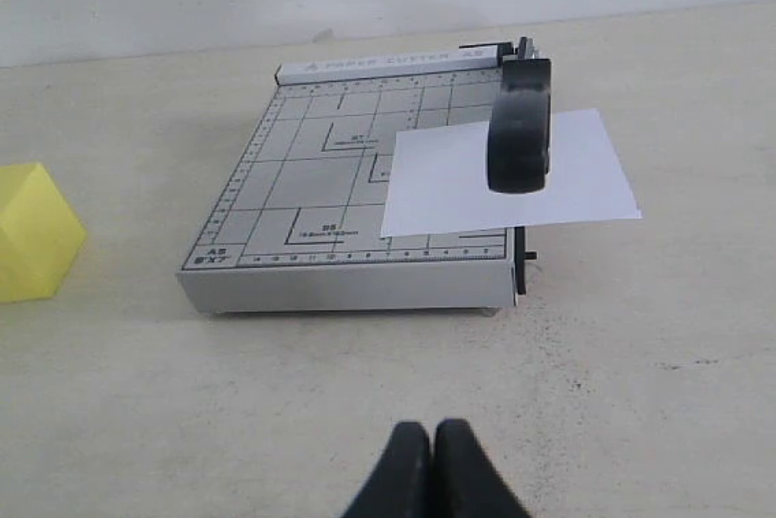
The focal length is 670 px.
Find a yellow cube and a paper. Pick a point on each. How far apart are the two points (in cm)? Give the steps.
Yellow cube: at (41, 228), depth ≈ 41.0 cm
Paper: at (439, 190), depth ≈ 37.6 cm
Offset in the image plane ≈ 24.1 cm
Depth offset = 41.0 - 37.6 = 3.4 cm
Total distance = sqrt(offset in the image plane^2 + depth offset^2) = sqrt(24.1^2 + 3.4^2) = 24.3 cm
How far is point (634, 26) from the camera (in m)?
0.577
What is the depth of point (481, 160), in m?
0.391
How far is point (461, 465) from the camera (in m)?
0.097
